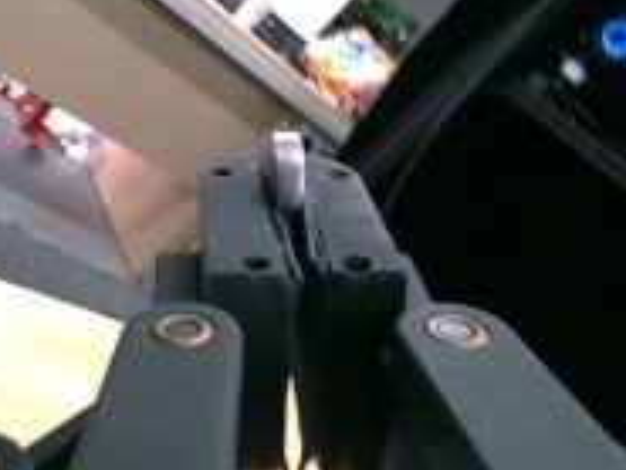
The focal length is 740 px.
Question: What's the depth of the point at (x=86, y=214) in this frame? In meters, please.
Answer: approximately 2.22m

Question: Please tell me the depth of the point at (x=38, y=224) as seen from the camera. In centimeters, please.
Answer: approximately 194cm

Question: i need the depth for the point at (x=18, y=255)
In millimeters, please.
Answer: approximately 1752mm

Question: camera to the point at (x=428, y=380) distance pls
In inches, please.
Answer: approximately 3in

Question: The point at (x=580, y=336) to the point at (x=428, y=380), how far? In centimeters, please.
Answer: approximately 140cm

